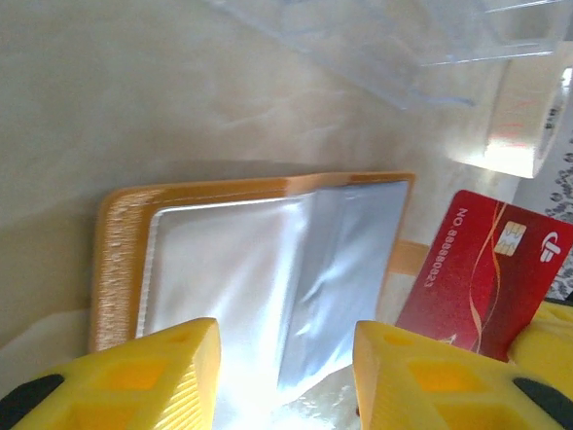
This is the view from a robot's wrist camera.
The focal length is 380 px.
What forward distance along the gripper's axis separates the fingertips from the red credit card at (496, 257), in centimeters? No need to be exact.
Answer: ~3 centimeters.
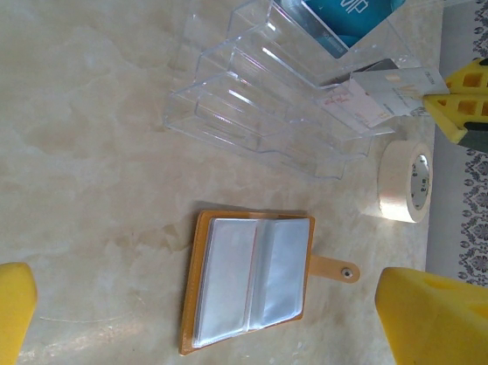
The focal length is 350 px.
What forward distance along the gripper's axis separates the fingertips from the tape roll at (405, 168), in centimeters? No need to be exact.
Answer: ~33 centimeters.
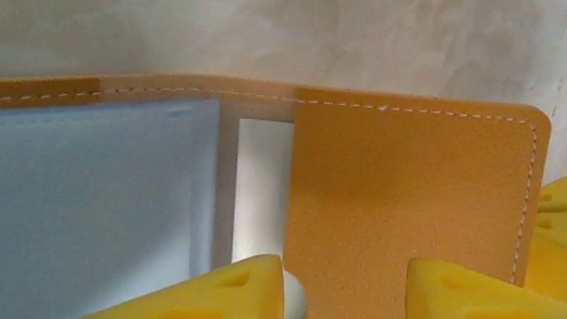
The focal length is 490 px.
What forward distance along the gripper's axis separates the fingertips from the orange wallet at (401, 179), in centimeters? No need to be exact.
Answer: ~2 centimeters.
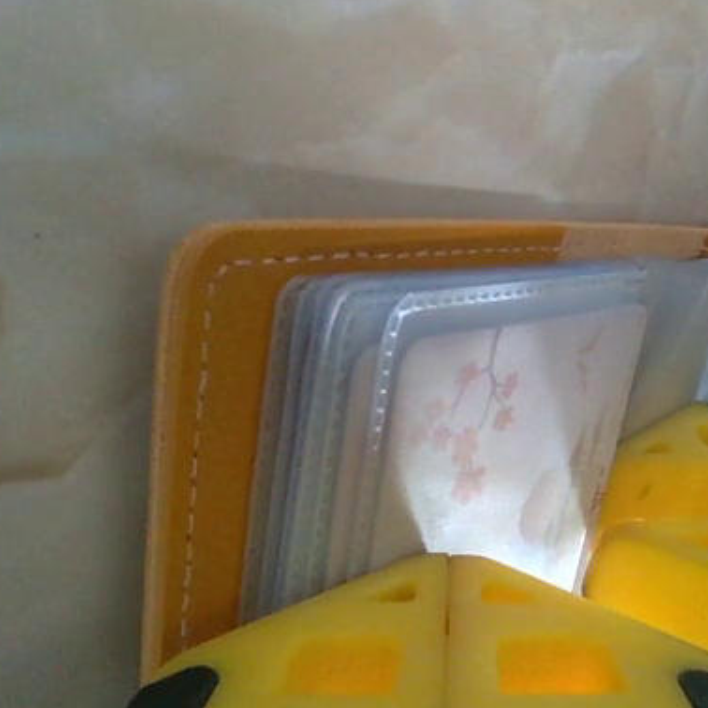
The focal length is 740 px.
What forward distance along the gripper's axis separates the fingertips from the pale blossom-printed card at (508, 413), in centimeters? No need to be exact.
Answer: ~1 centimeter.
